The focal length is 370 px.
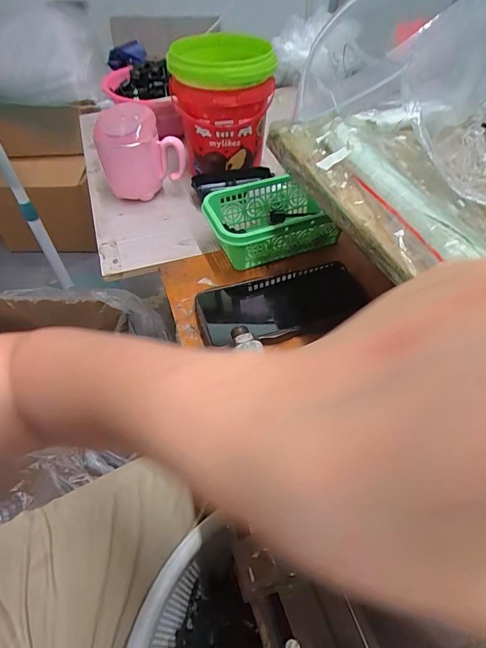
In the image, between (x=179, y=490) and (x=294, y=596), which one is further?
(x=179, y=490)

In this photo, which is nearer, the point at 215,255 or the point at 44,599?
the point at 44,599

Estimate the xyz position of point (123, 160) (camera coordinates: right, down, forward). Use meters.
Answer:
(-0.153, -0.208, 0.470)

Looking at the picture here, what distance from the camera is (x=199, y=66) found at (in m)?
0.42

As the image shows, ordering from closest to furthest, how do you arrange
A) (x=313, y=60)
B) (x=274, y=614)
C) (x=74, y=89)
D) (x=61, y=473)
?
(x=274, y=614), (x=313, y=60), (x=61, y=473), (x=74, y=89)

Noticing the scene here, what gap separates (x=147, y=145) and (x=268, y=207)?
164mm

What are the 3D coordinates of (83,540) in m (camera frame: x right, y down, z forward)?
(-0.153, 0.208, 0.354)

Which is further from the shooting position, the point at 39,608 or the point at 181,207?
the point at 181,207

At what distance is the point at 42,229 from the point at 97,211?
28.19 inches

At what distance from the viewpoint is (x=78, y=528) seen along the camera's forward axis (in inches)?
14.22

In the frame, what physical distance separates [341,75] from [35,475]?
0.76m

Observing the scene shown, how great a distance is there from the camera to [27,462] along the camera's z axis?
1.950ft

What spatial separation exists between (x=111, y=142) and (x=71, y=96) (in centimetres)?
130.0

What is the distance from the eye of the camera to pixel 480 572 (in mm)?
55

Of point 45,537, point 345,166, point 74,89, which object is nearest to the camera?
point 345,166

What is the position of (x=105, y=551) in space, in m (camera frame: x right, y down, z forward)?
(-0.130, 0.217, 0.351)

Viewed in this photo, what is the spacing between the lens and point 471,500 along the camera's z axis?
0.169 ft

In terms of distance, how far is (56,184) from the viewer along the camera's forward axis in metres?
1.30

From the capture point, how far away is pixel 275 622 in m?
0.20

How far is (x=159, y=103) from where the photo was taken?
0.56 metres

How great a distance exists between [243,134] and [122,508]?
46.3cm

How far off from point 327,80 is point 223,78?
159 mm

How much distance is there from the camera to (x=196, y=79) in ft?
1.42
